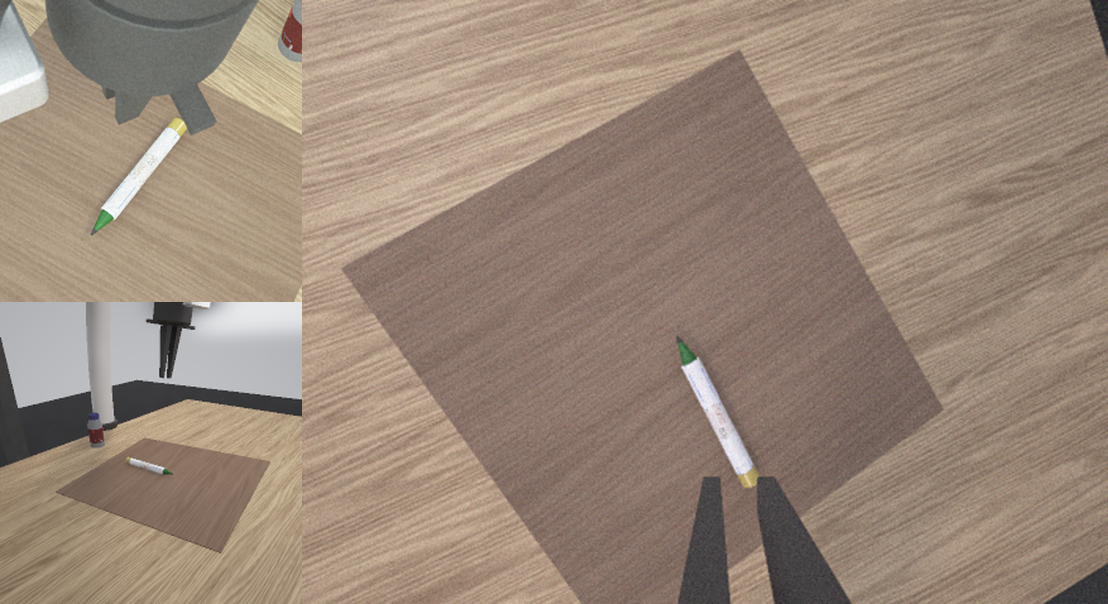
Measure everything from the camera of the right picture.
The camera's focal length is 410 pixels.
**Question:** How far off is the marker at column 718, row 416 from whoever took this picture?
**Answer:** 13.2 inches

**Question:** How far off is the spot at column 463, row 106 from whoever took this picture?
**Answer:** 12.5 inches

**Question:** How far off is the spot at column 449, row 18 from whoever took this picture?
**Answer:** 12.4 inches

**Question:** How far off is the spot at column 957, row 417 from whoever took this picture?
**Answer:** 15.4 inches

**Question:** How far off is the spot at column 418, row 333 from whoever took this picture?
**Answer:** 12.3 inches

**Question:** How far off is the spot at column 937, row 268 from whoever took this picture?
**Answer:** 15.2 inches

